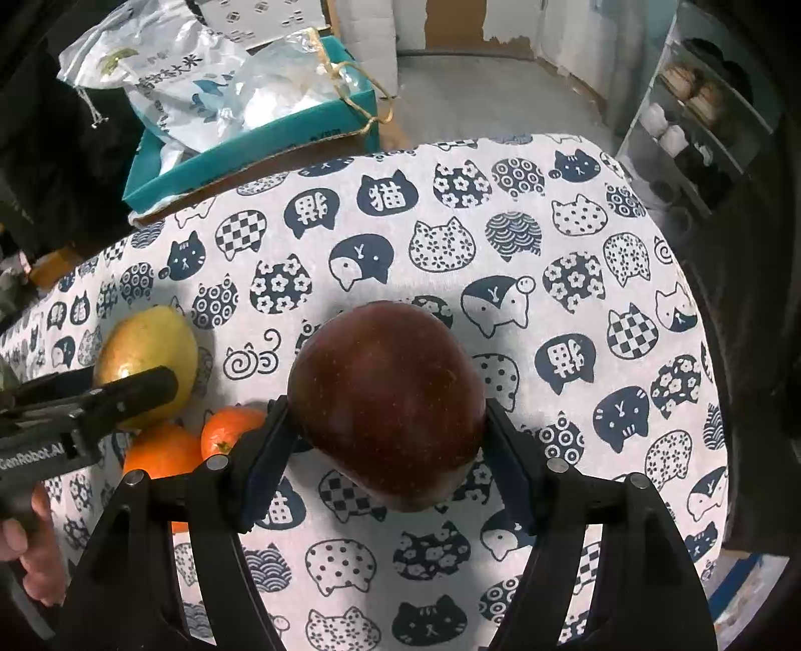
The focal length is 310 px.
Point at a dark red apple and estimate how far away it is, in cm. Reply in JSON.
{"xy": [385, 406], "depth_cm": 8.7}
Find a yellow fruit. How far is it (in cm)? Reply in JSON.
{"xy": [149, 350], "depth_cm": 12.6}
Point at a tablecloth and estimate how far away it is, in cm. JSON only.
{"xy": [550, 250], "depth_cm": 17.7}
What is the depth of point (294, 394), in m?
0.103
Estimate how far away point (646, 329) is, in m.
0.143
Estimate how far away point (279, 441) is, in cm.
9.4
